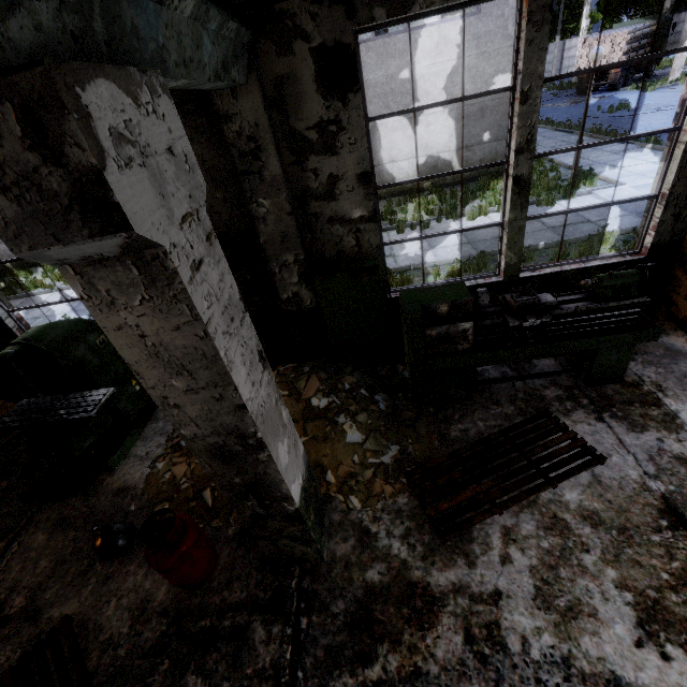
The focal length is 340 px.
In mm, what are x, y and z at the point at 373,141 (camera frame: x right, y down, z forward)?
(1096, -7515, 12758)

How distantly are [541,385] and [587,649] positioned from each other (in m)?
2.85

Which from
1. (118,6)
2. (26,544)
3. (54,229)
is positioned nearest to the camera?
(54,229)

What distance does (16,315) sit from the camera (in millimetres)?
5910

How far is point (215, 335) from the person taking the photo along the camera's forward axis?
1.85 metres

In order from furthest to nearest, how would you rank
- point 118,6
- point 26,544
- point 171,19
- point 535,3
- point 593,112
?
point 593,112
point 26,544
point 535,3
point 171,19
point 118,6

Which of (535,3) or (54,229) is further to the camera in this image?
(535,3)

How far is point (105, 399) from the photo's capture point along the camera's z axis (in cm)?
445

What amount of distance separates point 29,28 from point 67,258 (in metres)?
0.78

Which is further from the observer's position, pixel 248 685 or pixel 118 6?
pixel 248 685

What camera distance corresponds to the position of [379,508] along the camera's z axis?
3762 millimetres

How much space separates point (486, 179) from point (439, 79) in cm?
370

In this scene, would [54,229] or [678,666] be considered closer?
[54,229]

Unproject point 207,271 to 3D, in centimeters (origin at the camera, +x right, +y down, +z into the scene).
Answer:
(-74, -40, 187)

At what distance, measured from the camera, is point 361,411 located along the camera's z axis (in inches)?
177

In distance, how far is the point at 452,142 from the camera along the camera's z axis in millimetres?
12750

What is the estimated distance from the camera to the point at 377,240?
4820 mm

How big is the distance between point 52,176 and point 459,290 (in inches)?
147

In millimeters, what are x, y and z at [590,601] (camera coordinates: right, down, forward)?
(2027, 2115, 2814)

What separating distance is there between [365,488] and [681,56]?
3581cm

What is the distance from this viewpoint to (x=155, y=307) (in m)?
1.71

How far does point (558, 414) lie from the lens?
14.0 feet

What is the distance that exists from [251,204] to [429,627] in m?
4.76
